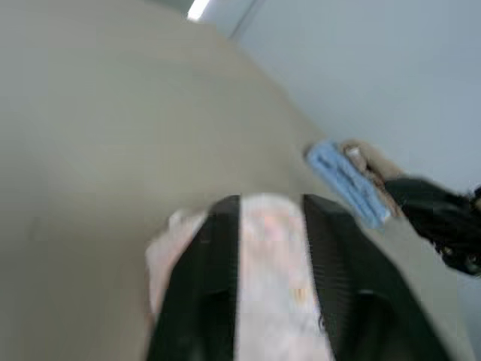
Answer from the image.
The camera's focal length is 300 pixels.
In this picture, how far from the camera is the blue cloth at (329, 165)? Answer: ~0.485 m
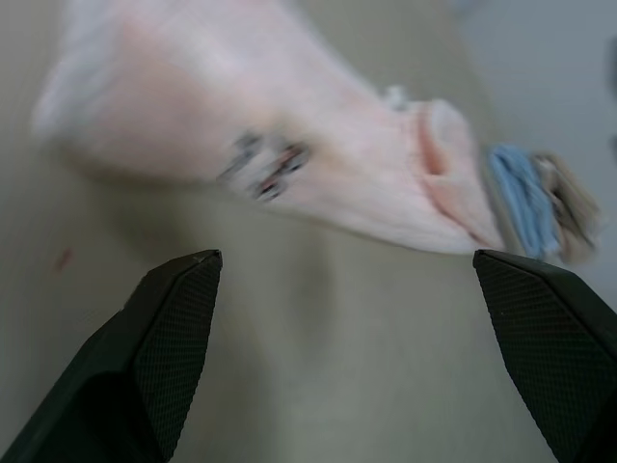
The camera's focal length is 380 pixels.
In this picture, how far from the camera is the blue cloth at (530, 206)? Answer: ~0.499 m
